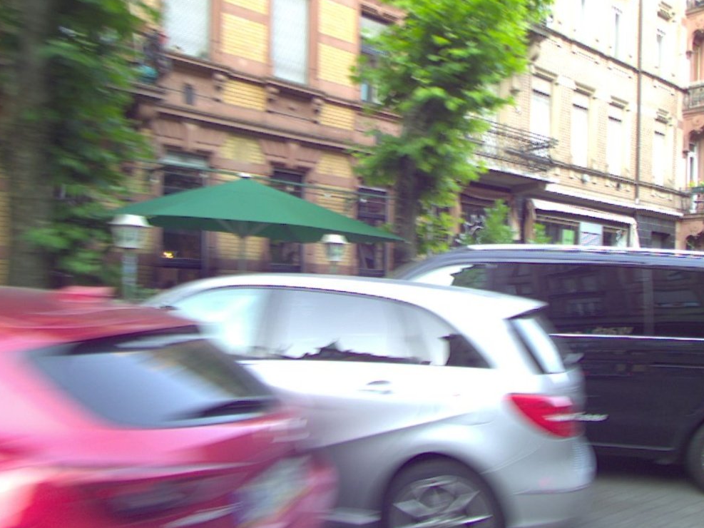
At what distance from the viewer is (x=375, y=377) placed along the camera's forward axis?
3834 millimetres

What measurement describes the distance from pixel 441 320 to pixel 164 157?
33.0 ft

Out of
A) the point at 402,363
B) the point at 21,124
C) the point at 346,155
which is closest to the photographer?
the point at 402,363

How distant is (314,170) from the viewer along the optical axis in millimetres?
14984

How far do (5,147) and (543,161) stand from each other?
1390cm

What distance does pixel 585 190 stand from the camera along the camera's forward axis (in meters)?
21.4

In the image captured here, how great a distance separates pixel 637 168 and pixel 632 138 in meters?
0.97

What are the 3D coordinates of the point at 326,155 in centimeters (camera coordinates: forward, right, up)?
(1528, -56, 222)

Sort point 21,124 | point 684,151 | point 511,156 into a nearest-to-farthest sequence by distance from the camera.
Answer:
point 21,124 < point 511,156 < point 684,151

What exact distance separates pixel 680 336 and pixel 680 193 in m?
22.5

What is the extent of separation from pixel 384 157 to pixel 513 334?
8044mm

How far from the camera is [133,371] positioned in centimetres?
263

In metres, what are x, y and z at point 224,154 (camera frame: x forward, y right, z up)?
(13.61, -2.45, 2.01)

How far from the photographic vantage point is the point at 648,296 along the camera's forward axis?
5.77 m

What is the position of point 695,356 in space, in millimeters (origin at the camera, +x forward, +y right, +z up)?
(5591, 2669, -699)

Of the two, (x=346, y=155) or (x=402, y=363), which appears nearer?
(x=402, y=363)

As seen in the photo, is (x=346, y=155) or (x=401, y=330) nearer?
(x=401, y=330)

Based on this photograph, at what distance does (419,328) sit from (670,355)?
281 cm

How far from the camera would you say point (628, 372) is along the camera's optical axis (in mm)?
5770

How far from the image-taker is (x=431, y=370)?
12.5ft

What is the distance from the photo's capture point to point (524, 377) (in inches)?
146

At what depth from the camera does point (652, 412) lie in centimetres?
567

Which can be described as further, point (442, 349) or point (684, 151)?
point (684, 151)
